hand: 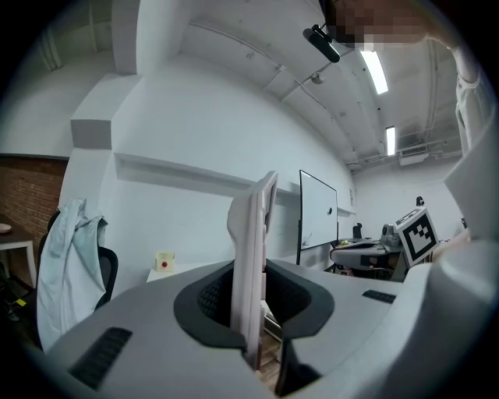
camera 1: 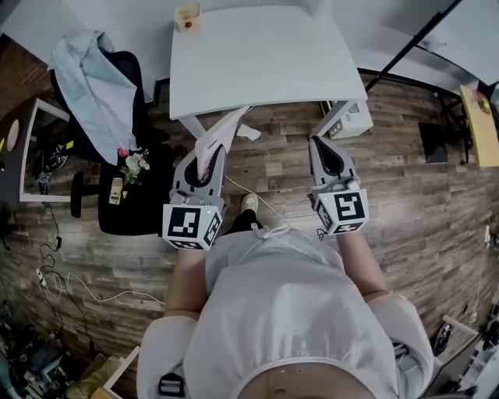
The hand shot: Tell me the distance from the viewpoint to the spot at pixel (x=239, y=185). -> 1.18 m
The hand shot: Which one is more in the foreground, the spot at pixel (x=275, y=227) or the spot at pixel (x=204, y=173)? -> the spot at pixel (x=204, y=173)
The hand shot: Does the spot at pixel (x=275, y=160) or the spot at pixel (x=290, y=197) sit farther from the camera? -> the spot at pixel (x=290, y=197)
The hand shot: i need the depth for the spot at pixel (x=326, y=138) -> 2.41 m
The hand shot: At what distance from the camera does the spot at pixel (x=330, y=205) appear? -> 1.62 m
